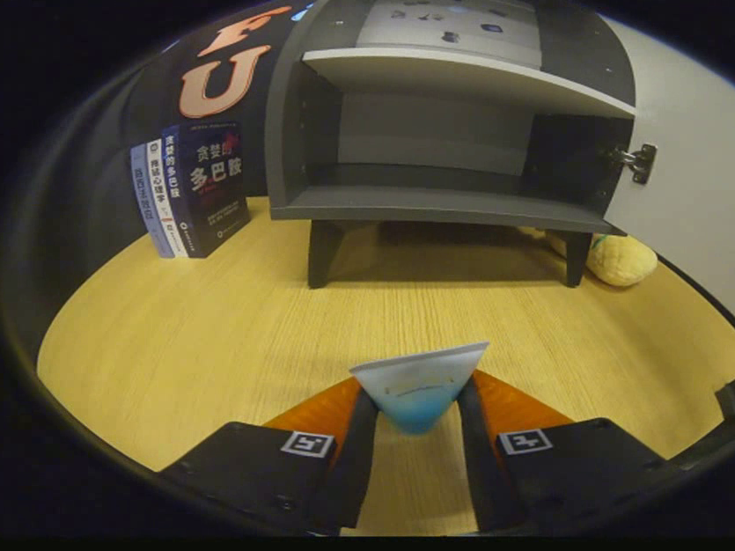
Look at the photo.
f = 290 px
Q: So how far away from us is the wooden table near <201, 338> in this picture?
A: 0.238 meters.
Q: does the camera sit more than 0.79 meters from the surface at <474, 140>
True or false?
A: False.
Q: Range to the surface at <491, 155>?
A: 0.365 meters.
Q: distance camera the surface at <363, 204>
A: 0.216 meters.
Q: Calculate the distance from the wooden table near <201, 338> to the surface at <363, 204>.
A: 0.205 meters.
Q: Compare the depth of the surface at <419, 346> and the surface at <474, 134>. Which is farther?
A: The surface at <474, 134>.
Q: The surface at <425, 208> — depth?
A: 0.213 meters.
